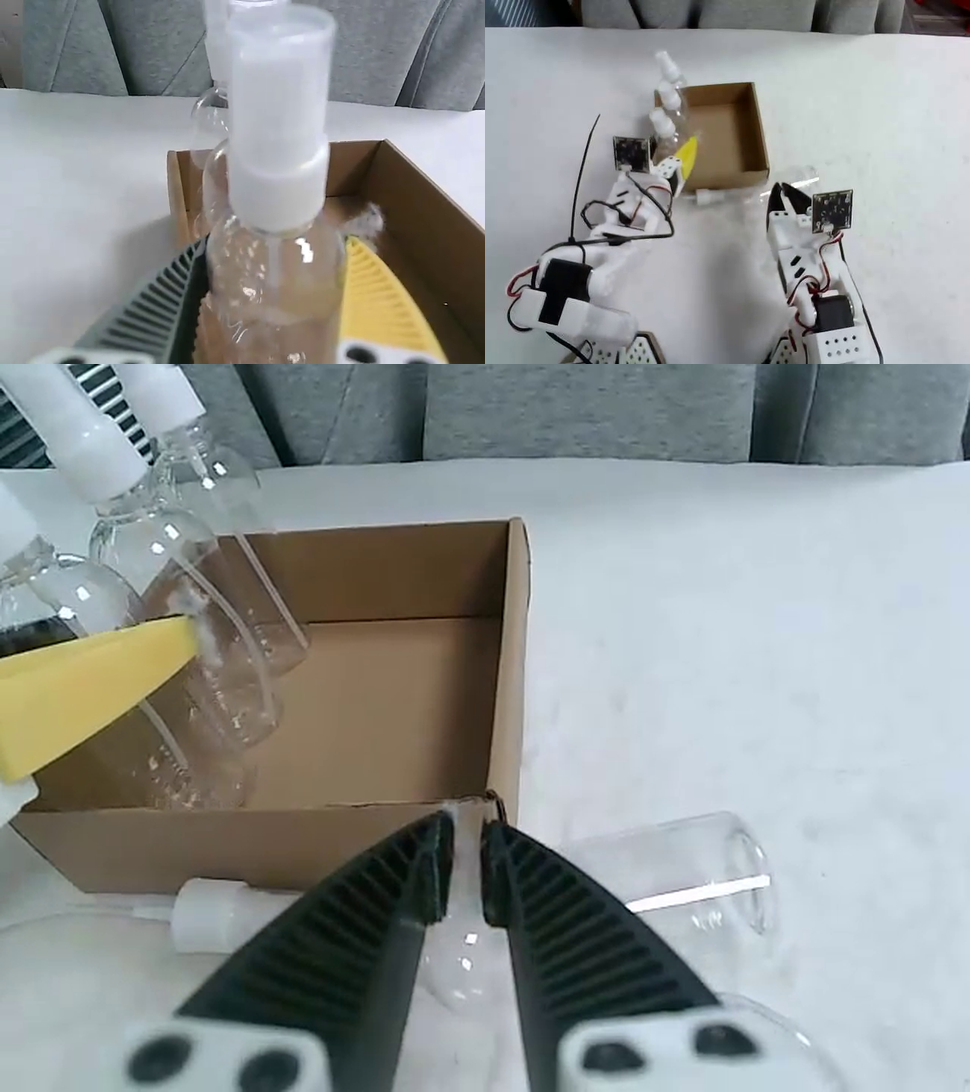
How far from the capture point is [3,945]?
236 millimetres

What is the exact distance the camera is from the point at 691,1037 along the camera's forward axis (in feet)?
0.250

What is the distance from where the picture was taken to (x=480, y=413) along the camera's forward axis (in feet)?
1.517

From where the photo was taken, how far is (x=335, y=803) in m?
0.273

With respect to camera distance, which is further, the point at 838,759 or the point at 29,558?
the point at 838,759

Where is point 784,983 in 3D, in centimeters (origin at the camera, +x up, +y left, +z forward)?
(-7.7, -8.7, 20.8)

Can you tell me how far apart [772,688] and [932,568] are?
132 millimetres

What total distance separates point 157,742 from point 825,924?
239 millimetres

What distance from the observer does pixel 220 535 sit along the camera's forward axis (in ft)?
0.904

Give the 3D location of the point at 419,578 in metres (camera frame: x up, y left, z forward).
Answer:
(0.073, 0.039, 0.331)

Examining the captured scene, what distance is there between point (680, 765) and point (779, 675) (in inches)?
2.87

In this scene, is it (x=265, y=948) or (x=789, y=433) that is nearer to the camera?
(x=265, y=948)

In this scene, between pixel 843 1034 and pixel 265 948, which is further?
pixel 843 1034

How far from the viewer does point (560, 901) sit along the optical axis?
0.111 m

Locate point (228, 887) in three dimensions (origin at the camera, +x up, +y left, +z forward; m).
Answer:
(-0.052, 0.088, 0.224)

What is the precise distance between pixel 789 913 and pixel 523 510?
11.67 inches

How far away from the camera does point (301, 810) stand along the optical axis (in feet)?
0.636

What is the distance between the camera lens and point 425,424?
0.480m

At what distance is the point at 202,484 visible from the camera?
0.268 m

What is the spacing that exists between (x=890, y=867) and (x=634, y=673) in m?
0.129

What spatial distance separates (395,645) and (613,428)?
23.4 centimetres

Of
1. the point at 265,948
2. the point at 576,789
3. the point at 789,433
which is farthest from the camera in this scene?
the point at 789,433

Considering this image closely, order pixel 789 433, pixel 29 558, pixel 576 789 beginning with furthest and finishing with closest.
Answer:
pixel 789 433, pixel 576 789, pixel 29 558
